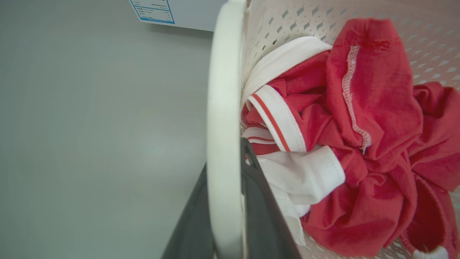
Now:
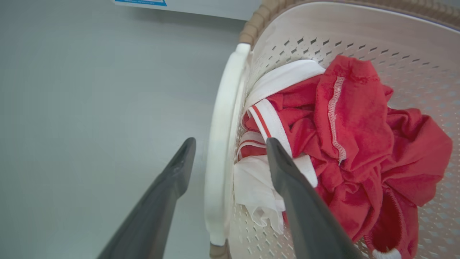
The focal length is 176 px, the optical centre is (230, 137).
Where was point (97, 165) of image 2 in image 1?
[112, 132]
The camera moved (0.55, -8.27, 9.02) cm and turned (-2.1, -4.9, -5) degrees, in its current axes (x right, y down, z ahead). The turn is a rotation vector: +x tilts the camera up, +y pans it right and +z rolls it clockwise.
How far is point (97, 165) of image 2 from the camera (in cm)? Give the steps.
In image 1: (112, 132)
Lens distortion: small
With the camera's turn undone = (112, 132) rotated by (2.1, 4.9, 5) degrees = (133, 117)
Disparity in y = 117 − 165 = -48 px
Pixels from centre = 117 − 137 = -20 px
Depth = (focal length × move down − pixels from centre × move ahead) ÷ disparity = (176 × (-8.27) − (-20) × 9.02) ÷ (-48) = (-1455.52 − (-180.4)) ÷ (-48) = -1275.12 ÷ (-48) = 26.6 cm
